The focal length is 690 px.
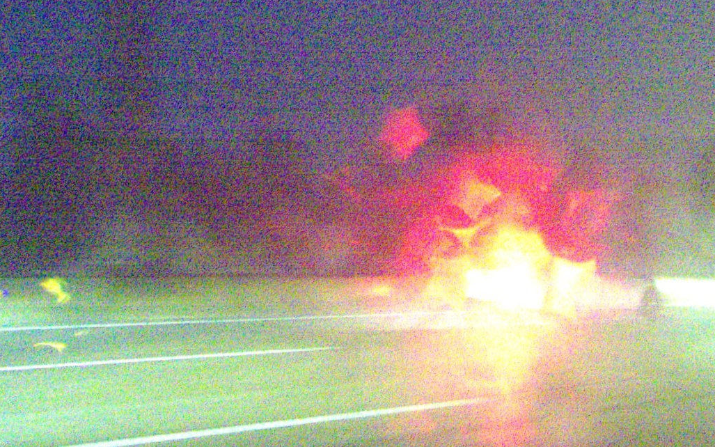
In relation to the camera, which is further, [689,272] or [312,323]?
[689,272]

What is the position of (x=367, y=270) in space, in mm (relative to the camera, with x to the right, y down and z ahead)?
(242, 1059, 15987)

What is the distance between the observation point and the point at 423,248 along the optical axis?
13456 mm

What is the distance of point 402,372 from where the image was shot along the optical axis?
7910 millimetres

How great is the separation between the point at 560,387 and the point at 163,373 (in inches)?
171

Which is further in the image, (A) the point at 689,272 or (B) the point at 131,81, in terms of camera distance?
(A) the point at 689,272

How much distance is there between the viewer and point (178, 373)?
7.75 meters

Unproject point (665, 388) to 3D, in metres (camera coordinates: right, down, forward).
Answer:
(3.32, 1.71, 7.17)

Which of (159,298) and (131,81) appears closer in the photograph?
(159,298)

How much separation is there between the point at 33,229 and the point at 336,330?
165 feet

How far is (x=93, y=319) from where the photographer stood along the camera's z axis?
41.1 ft

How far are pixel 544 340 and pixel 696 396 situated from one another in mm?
3782

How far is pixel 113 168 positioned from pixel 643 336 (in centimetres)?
1100

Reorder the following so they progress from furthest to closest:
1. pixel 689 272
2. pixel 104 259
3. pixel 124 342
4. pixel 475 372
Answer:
pixel 689 272, pixel 104 259, pixel 124 342, pixel 475 372

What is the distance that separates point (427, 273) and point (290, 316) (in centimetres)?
286

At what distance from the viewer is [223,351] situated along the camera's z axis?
923cm

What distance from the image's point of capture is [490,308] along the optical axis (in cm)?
1304

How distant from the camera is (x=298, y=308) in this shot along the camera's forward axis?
1465 cm

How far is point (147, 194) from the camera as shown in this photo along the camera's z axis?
49.1ft

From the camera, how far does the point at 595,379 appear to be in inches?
297

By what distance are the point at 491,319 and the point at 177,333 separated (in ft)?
19.1

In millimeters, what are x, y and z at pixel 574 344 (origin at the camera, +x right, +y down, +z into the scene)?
(3286, 1770, 10172)

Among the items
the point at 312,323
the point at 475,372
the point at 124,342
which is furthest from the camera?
the point at 312,323
